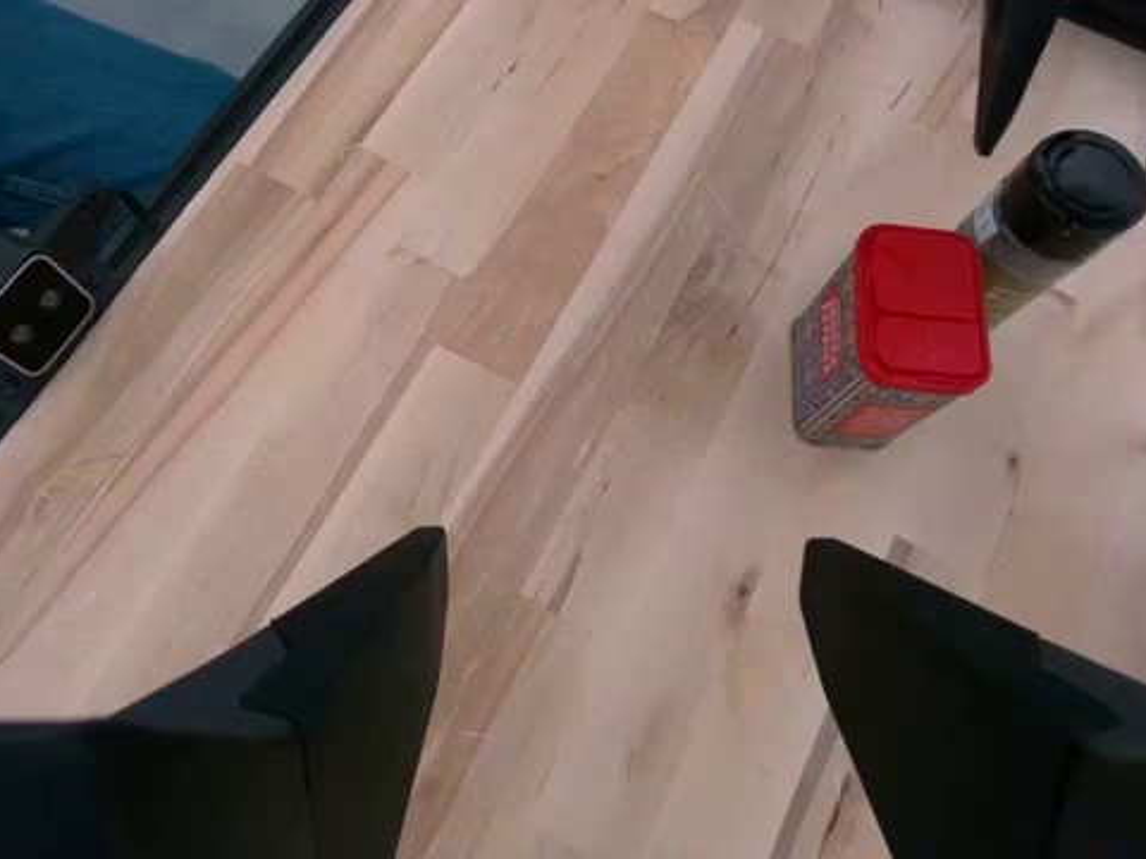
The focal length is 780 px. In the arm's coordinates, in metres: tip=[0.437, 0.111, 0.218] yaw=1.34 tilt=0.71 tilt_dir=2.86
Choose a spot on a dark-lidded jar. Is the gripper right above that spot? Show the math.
Dark-lidded jar: pixel (1066, 204)
Going straight down, the gripper lands at: (558, 667)
Error right in the image ≈ 0.176 m
Error up in the image ≈ 0.153 m
Image right, in the arm's axes = (cos(yaw), sin(yaw)) = (cos(1.34), sin(1.34)) = (0.229, 0.973)
Image up, in the arm's axes = (-sin(yaw), cos(yaw)) = (-0.973, 0.229)
Move = error right · image right + error up · image up = 0.176 · (0.229, 0.973) + 0.153 · (-0.973, 0.229) = (-0.109, 0.206) m
New position = tip + move = (0.437, 0.111) + (-0.109, 0.206) = (0.328, 0.317) m
Length of the move = √((-0.109)² + 0.206²) = 0.233 m
Lined up (within 0.02 m)? 0.233 ≥ 0.02, so no
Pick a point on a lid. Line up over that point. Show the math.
Lid: pixel (922, 332)
Going straight down, the gripper lands at: (558, 667)
Error right in the image ≈ 0.128 m
Error up in the image ≈ 0.112 m
Image right, in the arm's axes = (cos(yaw), sin(yaw)) = (cos(1.34), sin(1.34)) = (0.229, 0.973)
Image up, in the arm's axes = (-sin(yaw), cos(yaw)) = (-0.973, 0.229)
Move = error right · image right + error up · image up = 0.128 · (0.229, 0.973) + 0.112 · (-0.973, 0.229) = (-0.080, 0.150) m
New position = tip + move = (0.437, 0.111) + (-0.080, 0.150) = (0.357, 0.261) m
Length of the move = √((-0.080)² + 0.150²) = 0.170 m
Lined up to begin with (within 0.02 m)? 0.170 ≥ 0.02, so no
